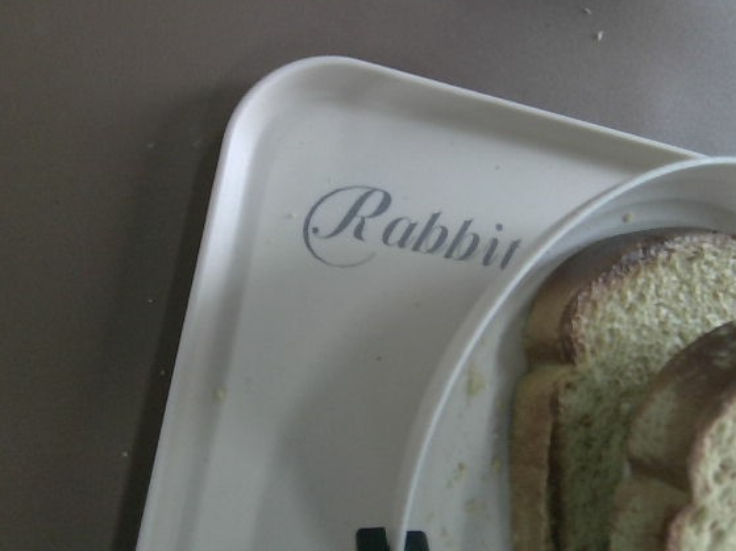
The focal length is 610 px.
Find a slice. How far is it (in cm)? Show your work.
Position in the image: (630, 300)
Opposite edges: (512, 506), (701, 232)
Span in pixels = sqrt((701 - 512)^2 + (506 - 232)^2) = 333 px
Physical span ≈ 9.2 cm
Distance from the camera = focal length * physical span / span in pixels = 610 * 9.2 / 333 = 16.9 cm
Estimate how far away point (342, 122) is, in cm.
19.9
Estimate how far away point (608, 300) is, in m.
0.159
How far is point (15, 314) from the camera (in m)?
0.173
